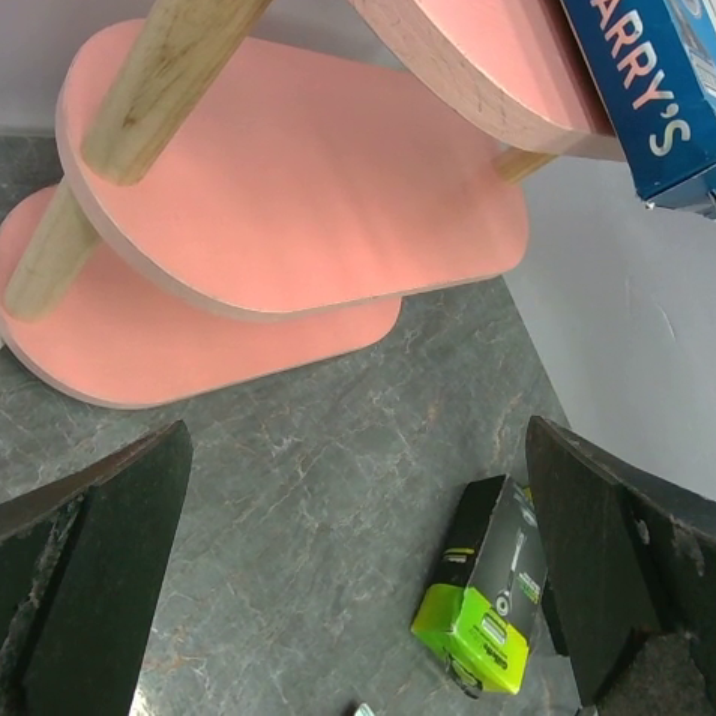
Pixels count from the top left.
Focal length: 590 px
Query: To keep the part of the blue box at 686,92 in the shot while discarding one half, left or right, which half goes?
Result: Left.
Query: For someone standing behind the camera and looking the same way, is the lime-green-and-black box at 482,596 to their left or right?
Result: Right.
Query: For the quickest grab of the lime-green-and-black box at 482,596, should the gripper parked at the right or left edge of the picture be used?
Result: Right.
Query: Which way should the camera turn, left or right, for the blue box at 686,92 to leave the frame before whatever is at the centre of the current view does?
Result: Left.
